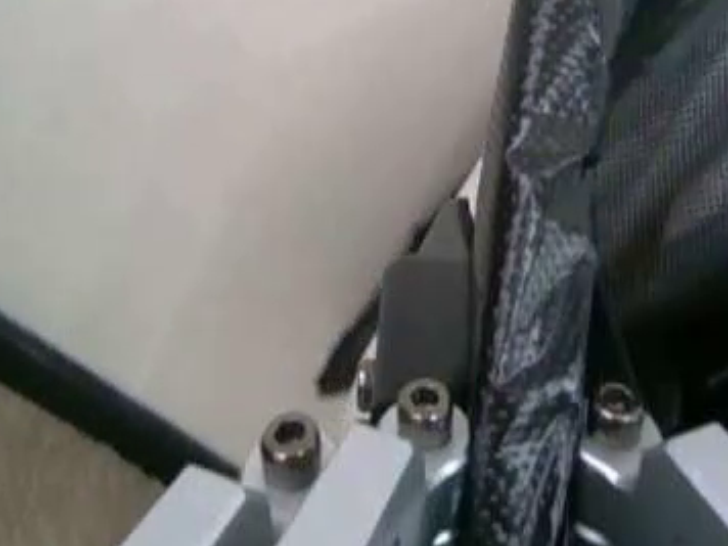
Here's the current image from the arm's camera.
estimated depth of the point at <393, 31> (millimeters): 364
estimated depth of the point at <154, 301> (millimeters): 474
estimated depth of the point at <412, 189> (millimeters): 411
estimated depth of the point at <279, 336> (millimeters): 479
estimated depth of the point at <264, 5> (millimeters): 366
